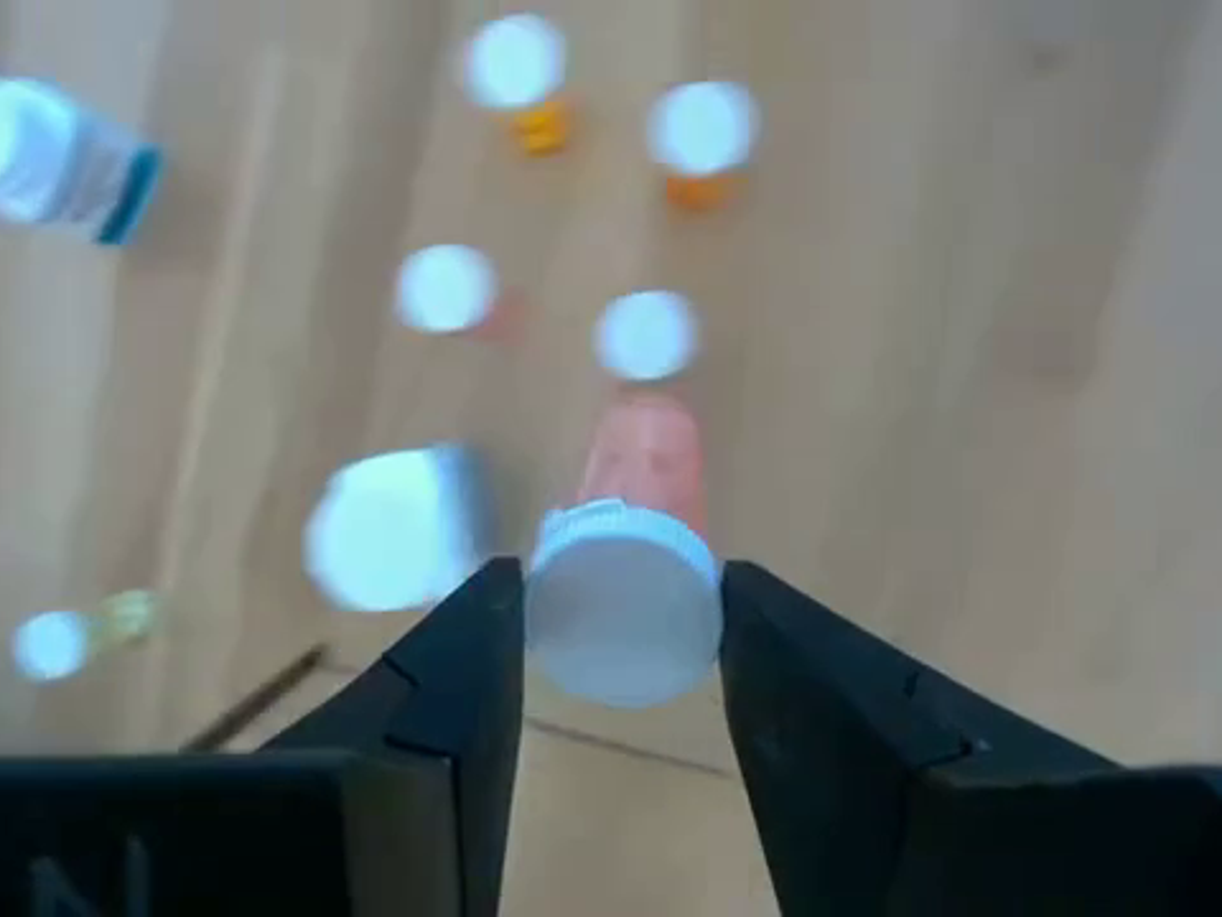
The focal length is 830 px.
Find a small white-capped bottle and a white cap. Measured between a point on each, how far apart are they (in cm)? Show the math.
Small white-capped bottle: at (49, 164), depth ≈ 31.0 cm
White cap: at (622, 597), depth ≈ 10.2 cm
Offset in the image plane ≈ 23.9 cm
Depth offset = 31.0 - 10.2 = 20.8 cm
Distance = √(offset in the image plane² + depth offset²) = √(23.9² + 20.8²) = 31.7 cm
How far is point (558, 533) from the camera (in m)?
0.107
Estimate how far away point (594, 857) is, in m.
0.377
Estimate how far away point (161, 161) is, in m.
0.370
